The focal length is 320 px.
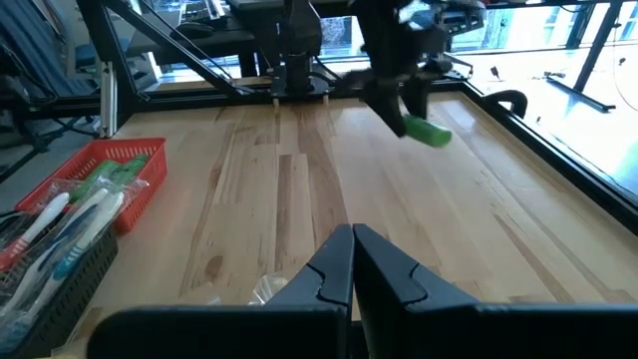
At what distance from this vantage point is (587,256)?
13.43 inches

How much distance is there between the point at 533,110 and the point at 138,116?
2.944 metres

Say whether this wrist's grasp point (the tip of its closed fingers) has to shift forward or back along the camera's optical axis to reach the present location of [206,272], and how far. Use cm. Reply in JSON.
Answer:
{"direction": "forward", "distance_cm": 23.1}

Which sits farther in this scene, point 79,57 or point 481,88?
point 79,57

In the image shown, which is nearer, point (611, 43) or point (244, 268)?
point (244, 268)

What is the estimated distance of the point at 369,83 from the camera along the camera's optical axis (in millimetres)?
406

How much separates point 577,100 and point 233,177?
337.3 centimetres

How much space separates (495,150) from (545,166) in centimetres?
7.3

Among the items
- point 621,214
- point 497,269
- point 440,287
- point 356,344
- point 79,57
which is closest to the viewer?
point 440,287

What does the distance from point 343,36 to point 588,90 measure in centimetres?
241.5

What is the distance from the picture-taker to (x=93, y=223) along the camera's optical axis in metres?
0.308

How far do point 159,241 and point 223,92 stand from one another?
40.8 centimetres

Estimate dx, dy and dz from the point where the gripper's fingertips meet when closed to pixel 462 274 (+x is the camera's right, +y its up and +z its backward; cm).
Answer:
(12.9, -7.9, -21.9)

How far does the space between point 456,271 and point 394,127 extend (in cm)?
21.0

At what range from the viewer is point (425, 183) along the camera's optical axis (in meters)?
0.454

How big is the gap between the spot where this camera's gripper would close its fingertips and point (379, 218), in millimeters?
298

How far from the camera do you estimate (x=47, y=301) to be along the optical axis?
279 mm

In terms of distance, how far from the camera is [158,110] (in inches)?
27.32

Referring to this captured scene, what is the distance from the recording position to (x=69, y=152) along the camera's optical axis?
7.478 feet

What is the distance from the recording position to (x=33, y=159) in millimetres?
2212

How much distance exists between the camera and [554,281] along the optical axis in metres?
0.317

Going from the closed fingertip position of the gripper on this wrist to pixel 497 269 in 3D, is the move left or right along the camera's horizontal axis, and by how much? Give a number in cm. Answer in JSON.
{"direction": "right", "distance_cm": 16.8}

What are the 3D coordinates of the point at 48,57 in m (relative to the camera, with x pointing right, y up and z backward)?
(-2.092, 0.918, -2.409)

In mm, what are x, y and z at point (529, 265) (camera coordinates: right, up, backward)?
(213, -90, -334)

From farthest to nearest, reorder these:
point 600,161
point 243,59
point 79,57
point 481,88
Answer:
point 79,57
point 600,161
point 243,59
point 481,88

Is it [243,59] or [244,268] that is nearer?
[244,268]

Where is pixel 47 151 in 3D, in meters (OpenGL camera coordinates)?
(-2.011, 0.202, -2.306)
